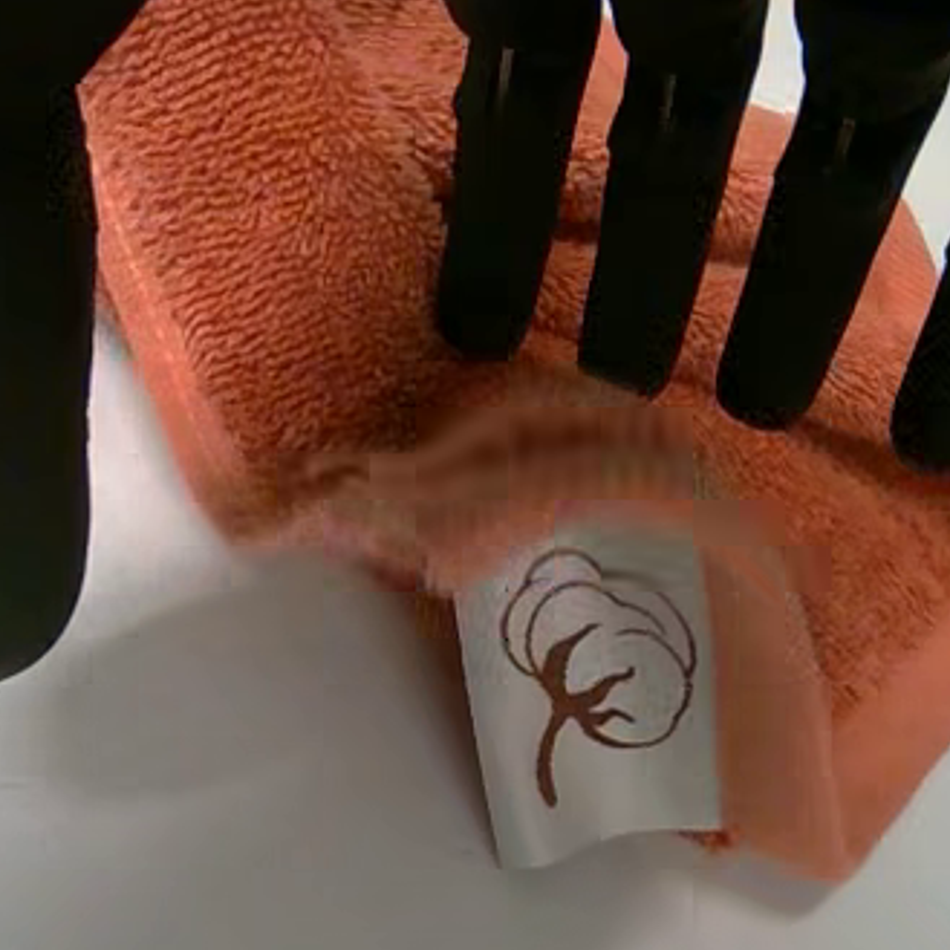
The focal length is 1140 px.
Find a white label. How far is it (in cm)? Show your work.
Position in the image: (599, 694)
Edge pixels: (472, 711), (713, 666)
Apparent size = √((713 - 472)² + (711 - 666)²) = 245 px
Actual size ≈ 3.7 cm
Distance from the camera = focal length · actual size / apparent size = 1140 · 3.7 / 245 = 17.2 cm
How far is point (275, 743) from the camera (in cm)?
16.2
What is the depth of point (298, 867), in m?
0.155
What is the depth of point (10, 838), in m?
0.146
